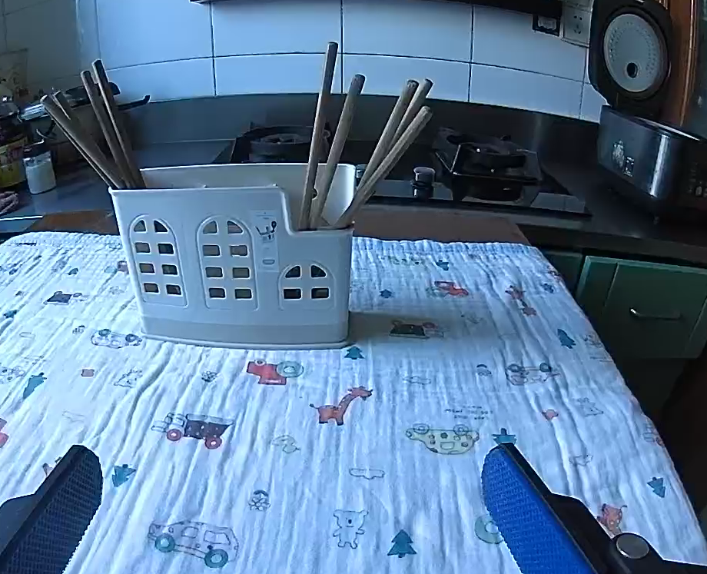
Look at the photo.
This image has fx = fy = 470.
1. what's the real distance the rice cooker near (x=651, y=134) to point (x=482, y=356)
~716 millimeters
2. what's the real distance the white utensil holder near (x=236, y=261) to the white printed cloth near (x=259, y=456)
~148 millimeters
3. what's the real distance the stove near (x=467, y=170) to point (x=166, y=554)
~859 millimeters
